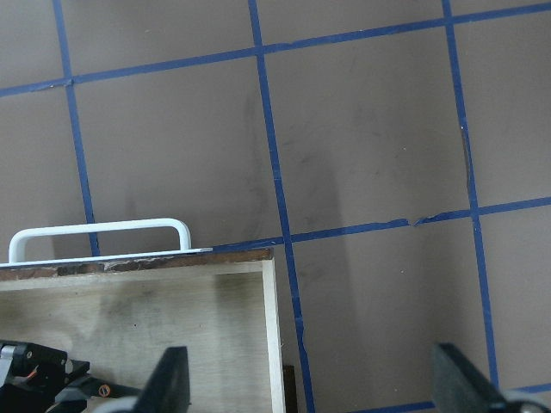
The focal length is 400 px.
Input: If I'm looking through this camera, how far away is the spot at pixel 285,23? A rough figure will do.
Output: 0.49 metres
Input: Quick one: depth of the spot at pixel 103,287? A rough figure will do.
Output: 0.39 metres
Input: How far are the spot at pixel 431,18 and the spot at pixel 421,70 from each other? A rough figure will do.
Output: 0.07 metres
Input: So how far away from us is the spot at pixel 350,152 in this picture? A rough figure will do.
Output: 0.50 metres
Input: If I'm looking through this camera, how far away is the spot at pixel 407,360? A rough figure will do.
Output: 0.51 metres
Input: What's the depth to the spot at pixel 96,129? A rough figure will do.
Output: 0.50 metres
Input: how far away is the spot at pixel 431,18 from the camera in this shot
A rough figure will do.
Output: 0.49 metres
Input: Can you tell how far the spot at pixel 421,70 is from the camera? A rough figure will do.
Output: 0.49 metres
